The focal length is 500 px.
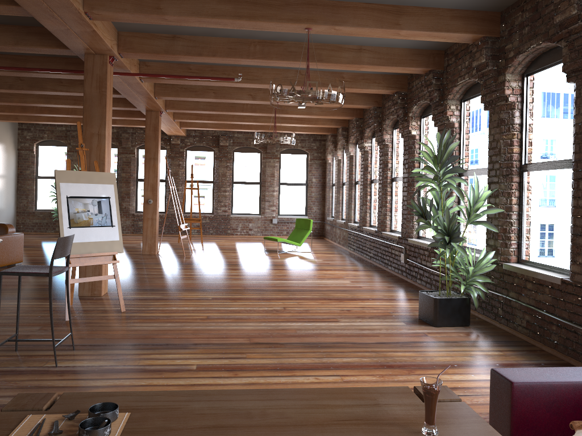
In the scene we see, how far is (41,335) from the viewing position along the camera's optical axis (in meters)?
4.65

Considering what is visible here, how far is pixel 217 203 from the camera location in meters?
15.7

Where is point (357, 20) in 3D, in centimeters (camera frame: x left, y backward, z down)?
(-69, -527, -182)

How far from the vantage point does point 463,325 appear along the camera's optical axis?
5.33 metres

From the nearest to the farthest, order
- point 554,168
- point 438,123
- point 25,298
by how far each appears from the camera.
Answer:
point 554,168 < point 25,298 < point 438,123

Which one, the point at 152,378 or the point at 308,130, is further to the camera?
the point at 308,130

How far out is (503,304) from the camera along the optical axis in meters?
5.32

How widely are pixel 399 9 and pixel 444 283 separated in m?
3.61

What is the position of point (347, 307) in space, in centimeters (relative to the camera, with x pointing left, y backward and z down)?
(-69, -610, 137)

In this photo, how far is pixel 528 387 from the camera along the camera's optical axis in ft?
6.88

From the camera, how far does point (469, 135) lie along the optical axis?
6.61 metres

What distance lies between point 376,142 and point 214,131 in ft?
22.6

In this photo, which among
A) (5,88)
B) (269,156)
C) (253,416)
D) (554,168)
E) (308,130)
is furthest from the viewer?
(269,156)

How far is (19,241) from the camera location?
8776 millimetres

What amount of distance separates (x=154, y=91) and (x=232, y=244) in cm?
520

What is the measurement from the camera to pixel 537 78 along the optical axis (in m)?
5.14

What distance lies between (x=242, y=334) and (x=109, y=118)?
3.47m

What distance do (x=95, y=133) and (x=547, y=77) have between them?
5.23 metres

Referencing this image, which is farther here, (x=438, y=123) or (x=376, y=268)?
(x=376, y=268)

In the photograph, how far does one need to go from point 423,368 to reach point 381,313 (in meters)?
1.89

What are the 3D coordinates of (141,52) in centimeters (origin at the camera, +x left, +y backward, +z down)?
(191, -645, -183)

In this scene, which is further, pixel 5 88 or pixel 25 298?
pixel 5 88

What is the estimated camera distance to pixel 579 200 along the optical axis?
4.19m
